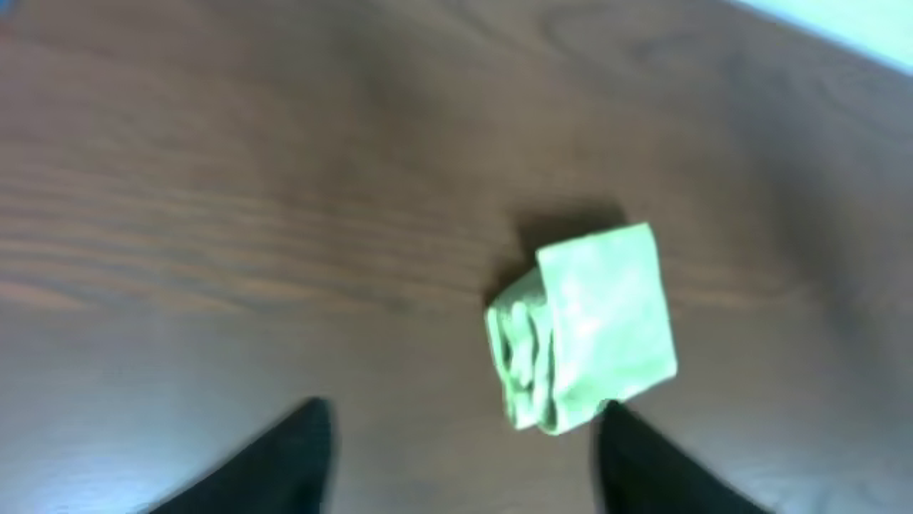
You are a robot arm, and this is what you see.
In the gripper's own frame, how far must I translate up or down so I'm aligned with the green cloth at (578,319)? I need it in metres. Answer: down by 0.102
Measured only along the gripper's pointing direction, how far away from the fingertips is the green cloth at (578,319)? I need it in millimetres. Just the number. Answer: 191
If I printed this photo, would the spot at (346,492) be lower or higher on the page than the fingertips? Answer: lower
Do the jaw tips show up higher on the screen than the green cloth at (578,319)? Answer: no
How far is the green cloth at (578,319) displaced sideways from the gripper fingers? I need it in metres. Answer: right by 0.080
